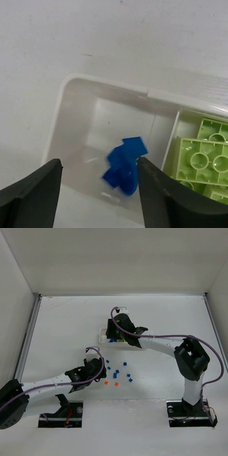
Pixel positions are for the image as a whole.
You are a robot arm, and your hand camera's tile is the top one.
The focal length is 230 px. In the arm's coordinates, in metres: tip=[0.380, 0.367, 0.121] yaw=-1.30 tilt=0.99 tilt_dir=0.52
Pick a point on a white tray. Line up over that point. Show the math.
White tray: at (94, 83)
Going straight down, the gripper lands at: (127, 158)
Offset right in the image ≈ -0.017 m
Offset up in the image ≈ 0.063 m
Image right, in the arm's axes = (cos(yaw), sin(yaw)) = (cos(-1.30), sin(-1.30)) = (0.267, -0.964)
Image up, in the arm's axes = (-sin(yaw), cos(yaw)) = (0.964, 0.267)
Move = offset right × image right + offset up × image up = -0.017 × (0.267, -0.964) + 0.063 × (0.964, 0.267) = (0.056, 0.033) m
New position = tip + move = (0.380, 0.367) + (0.056, 0.033) = (0.436, 0.400) m
Distance to move = √(0.056² + 0.033²) = 0.065 m
Lined up before the move (within 0.02 m)? 0.065 ≥ 0.02, so no
